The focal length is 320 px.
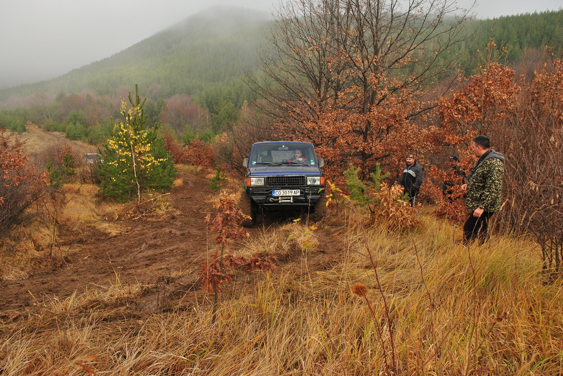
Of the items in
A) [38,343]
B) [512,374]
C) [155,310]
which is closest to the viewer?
[512,374]

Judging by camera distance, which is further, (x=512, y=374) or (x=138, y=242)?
(x=138, y=242)

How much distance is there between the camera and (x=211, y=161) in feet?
82.2

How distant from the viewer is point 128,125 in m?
10.3

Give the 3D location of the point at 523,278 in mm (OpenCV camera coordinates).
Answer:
(2066, 774, 2717)

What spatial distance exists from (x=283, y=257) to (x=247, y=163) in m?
3.50

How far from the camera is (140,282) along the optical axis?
3709 mm

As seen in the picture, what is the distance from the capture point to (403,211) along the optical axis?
518 centimetres

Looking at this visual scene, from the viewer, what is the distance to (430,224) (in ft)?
19.0

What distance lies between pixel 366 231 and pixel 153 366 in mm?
4027

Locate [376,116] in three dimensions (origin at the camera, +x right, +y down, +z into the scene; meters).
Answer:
(2.91, -2.19, 9.76)

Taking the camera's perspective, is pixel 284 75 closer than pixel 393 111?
No

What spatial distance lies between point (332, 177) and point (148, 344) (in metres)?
8.78

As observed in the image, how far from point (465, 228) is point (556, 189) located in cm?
132

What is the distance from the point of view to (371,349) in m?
2.09

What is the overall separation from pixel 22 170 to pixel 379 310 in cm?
766

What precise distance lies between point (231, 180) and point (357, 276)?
16.0 metres

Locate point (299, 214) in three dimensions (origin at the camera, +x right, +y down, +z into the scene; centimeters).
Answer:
(44, 63, 759)

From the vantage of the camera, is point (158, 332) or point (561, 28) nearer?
point (158, 332)

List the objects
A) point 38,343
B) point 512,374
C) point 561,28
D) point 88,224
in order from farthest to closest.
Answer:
point 561,28 → point 88,224 → point 38,343 → point 512,374

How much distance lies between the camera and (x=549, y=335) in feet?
6.73

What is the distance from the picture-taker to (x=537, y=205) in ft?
9.65

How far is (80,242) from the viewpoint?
6574 millimetres
